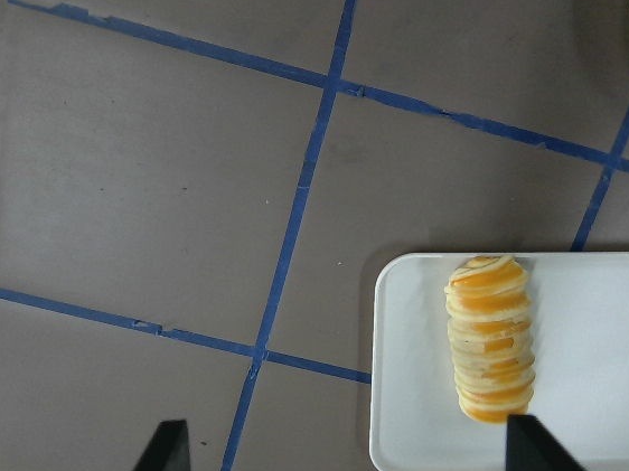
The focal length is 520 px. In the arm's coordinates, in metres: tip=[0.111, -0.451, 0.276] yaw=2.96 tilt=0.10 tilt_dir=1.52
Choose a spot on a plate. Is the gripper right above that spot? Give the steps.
Plate: pixel (595, 330)
Going straight down, the gripper lands at: (316, 241)
Gap right in the picture ≈ 0.243 m
Gap up in the picture ≈ -0.087 m
Picture right, in the arm's axes = (cos(yaw), sin(yaw)) = (cos(2.96), sin(2.96)) = (-0.984, 0.181)
Picture up, in the arm's axes = (-sin(yaw), cos(yaw)) = (-0.181, -0.984)
Move = gap right × picture right + gap up × picture up = 0.243 × (-0.984, 0.181) + (-0.087) × (-0.181, -0.984) = (-0.223, 0.130) m
New position = tip + move = (0.111, -0.451) + (-0.223, 0.130) = (-0.112, -0.321) m
Distance to move = √((-0.223)² + 0.130²) = 0.258 m
Lined up (within 0.02 m)? 0.258 ≥ 0.02, so no
